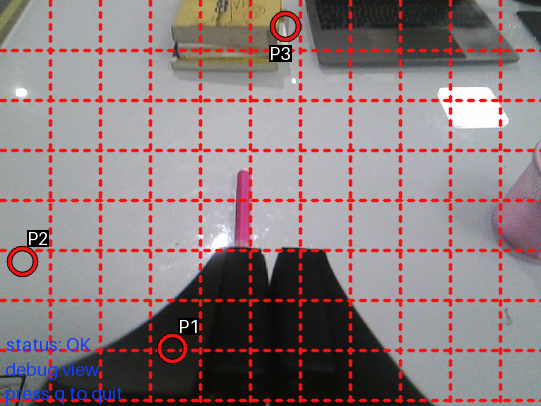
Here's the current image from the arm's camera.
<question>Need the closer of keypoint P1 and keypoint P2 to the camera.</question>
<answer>Keypoint P1.</answer>
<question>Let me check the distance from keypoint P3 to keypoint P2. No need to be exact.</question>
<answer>Roughly 51 centimeters.</answer>
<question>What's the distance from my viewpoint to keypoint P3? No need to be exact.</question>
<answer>Roughly 69 centimeters.</answer>
